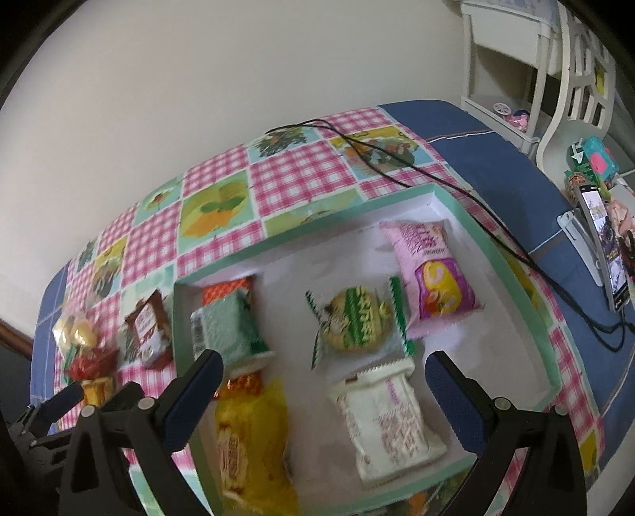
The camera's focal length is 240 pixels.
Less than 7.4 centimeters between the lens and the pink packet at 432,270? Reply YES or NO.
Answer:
NO
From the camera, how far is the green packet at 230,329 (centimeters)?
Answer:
17.1 centimeters
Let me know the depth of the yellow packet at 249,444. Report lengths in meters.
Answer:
0.120 meters
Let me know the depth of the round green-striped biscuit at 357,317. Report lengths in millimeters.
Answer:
177 millimeters
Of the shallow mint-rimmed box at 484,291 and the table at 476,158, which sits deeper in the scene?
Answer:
the table
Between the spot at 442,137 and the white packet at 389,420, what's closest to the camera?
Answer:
the white packet at 389,420
